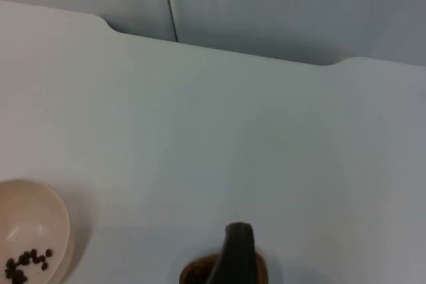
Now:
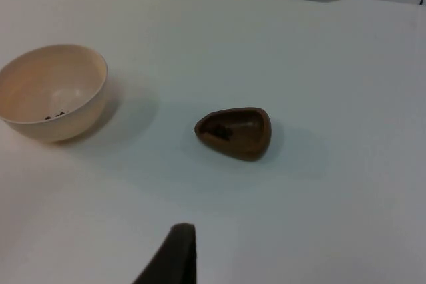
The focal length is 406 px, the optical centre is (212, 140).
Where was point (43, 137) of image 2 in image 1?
out of view
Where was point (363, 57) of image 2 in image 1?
[369, 154]
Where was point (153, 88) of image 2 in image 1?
[129, 208]
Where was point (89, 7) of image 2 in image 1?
[48, 78]
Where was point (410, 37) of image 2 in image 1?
[422, 121]
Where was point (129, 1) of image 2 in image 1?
[94, 67]
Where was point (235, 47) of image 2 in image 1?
[221, 140]
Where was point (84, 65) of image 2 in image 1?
[44, 198]
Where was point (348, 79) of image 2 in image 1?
[353, 191]
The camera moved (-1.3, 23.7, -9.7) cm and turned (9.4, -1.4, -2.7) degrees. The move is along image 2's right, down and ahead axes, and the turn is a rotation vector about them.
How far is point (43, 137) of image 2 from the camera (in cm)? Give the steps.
In image 1: out of view, so can't triangulate
Depth ≈ 48.9 cm
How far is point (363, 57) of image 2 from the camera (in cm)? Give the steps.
In image 1: (369, 154)
Lens distortion: small
Corrected for the turn = (369, 154) rotated by (-9.4, 1.4, 2.7) degrees = (382, 230)
Disparity in y = 230 - 57 = 173 px
Pixels from centre = 230 - 140 = 90 px
Depth = (focal length × move down - pixels from centre × move ahead) / disparity = (406 × 23.7 - 90 × (-9.7)) / 173 = (9622.2 - (-873)) / 173 = 10495.2 / 173 = 60.7 cm
